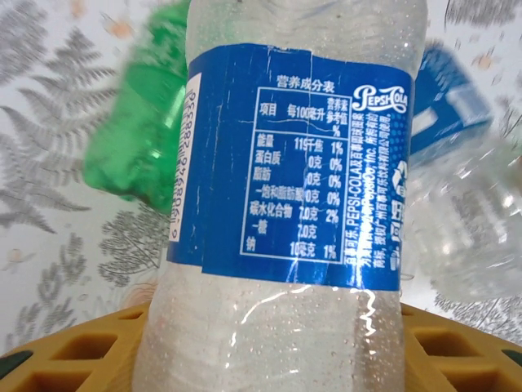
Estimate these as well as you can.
[request] Assuming they are the same real size, which would fill less of this camera's frame, the blue label at (294, 142) or the green bottle at (131, 155)?
[reply] The green bottle
[request] If a push sent the green bottle at (131, 155) sliding toward the blue label at (294, 142), which direction would it head from the camera's viewpoint, right or left?
[reply] Right
[request] If a depth map placed the green bottle at (131, 155) at the distance where the blue label at (294, 142) really is, would the mapped distance for the green bottle at (131, 155) be too low or too high?
[reply] Too low
[request] If paper is unrolled rightward across the image from beyond both, which of the blue label at (294, 142) or the green bottle at (131, 155) vanishes under it second?
[reply] The blue label
